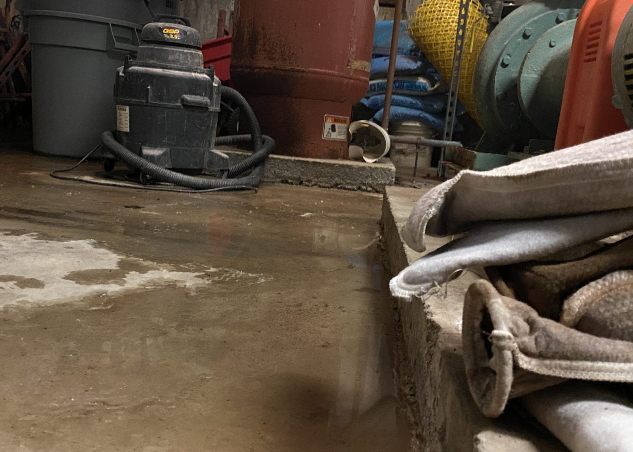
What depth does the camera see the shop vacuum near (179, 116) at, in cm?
291
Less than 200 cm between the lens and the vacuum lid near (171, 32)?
No.
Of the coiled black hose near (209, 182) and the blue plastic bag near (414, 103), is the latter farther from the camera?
Yes.
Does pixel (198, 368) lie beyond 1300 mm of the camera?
Yes.
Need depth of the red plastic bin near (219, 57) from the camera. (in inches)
152
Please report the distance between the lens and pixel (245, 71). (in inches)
126
